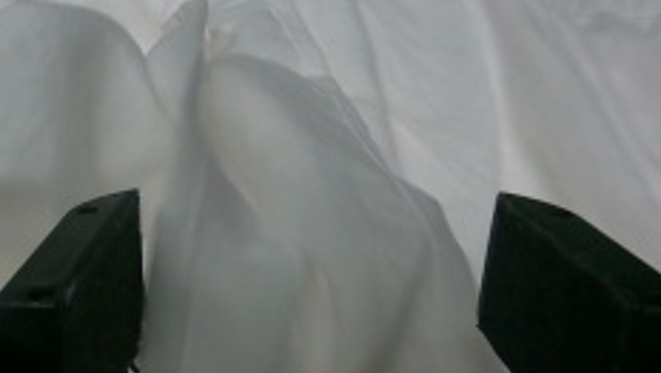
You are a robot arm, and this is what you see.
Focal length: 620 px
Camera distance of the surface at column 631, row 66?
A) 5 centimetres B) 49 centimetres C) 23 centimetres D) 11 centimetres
C
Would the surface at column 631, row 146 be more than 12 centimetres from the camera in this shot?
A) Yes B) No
A
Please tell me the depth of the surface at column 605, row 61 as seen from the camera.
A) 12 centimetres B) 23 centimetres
B
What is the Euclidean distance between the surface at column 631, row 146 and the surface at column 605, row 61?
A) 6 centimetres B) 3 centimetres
B
